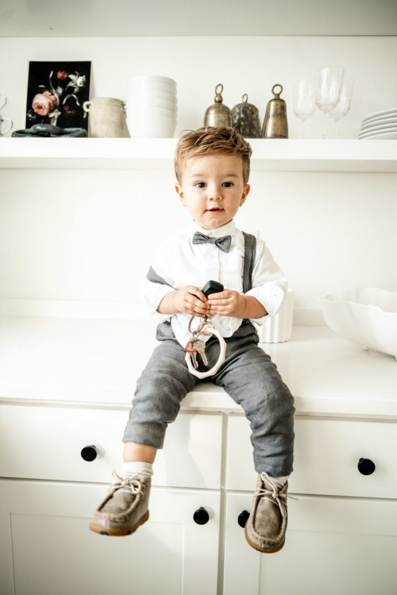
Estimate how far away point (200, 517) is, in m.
0.829
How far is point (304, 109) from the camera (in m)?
1.106
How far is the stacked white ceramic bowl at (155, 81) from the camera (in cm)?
107.6
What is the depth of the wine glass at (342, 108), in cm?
111.0
